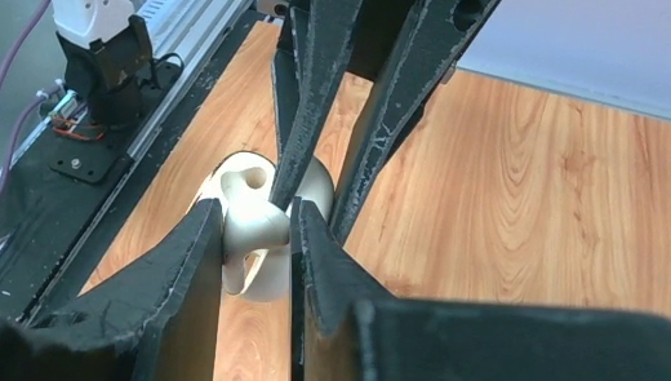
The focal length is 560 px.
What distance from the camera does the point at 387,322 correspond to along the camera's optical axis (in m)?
0.04

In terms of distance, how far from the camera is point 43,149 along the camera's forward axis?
60.0 centimetres

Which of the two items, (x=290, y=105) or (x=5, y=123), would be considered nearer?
(x=290, y=105)

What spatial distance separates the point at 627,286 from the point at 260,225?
0.53 meters

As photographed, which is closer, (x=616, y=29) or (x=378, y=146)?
(x=378, y=146)

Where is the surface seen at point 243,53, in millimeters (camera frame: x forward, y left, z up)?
(720, 124, 182)

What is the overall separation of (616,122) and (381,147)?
630 millimetres

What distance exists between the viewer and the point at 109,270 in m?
0.53

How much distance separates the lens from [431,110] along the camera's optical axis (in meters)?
0.69

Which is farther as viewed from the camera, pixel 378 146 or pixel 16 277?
pixel 16 277

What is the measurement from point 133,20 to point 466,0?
458 mm

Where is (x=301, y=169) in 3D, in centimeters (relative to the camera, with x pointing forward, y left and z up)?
(15.8, 1.0, 0.6)

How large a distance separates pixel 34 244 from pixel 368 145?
0.49m

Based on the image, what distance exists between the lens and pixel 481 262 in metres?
0.57

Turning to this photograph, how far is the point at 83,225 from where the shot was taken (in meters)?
0.55

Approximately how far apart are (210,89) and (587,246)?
0.46 meters

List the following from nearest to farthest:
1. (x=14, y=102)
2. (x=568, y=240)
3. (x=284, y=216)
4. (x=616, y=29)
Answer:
(x=284, y=216), (x=568, y=240), (x=14, y=102), (x=616, y=29)

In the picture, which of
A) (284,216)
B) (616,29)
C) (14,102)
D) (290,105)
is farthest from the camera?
(616,29)

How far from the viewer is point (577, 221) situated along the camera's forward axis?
0.61 m

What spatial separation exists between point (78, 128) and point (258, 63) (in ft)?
0.79

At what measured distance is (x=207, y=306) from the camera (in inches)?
4.15

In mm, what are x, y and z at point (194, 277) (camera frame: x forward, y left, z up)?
(92, 24, -14)

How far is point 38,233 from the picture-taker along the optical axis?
542 millimetres
